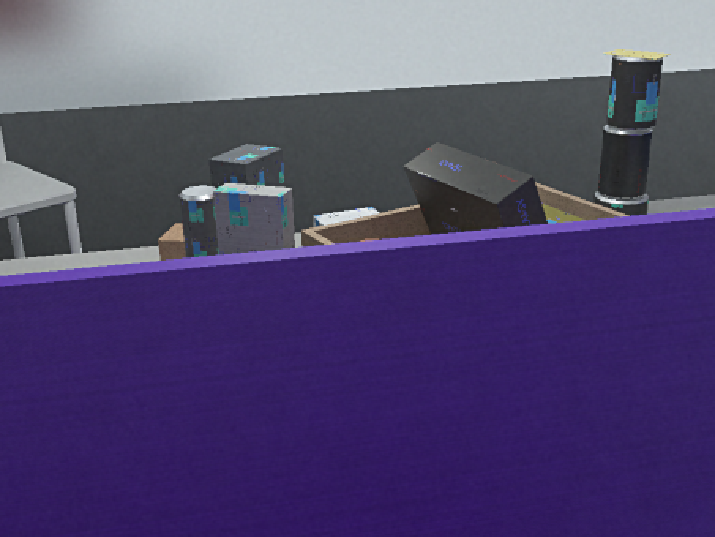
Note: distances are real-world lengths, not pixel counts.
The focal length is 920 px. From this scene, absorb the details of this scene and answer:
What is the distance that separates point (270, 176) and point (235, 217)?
18.2 centimetres

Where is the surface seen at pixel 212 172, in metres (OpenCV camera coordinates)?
(-0.198, -0.130, 1.268)

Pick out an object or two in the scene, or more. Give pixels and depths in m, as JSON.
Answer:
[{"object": "can", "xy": [633, 93], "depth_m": 1.384}]

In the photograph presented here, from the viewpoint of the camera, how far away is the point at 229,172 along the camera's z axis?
49.34 inches

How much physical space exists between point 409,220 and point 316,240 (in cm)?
17.1

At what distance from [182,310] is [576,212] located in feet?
2.702

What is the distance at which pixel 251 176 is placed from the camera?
1252 millimetres

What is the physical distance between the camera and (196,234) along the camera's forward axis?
1.208 m

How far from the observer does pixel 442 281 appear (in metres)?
0.681

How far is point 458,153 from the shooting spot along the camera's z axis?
1199 mm

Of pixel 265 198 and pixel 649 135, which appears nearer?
pixel 265 198

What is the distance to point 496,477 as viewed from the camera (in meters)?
0.758

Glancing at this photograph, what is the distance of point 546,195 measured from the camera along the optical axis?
54.40 inches

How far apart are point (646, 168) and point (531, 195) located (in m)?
0.428

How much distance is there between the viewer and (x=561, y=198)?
4.449 ft

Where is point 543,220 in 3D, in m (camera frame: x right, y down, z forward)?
(0.227, -0.059, 1.123)
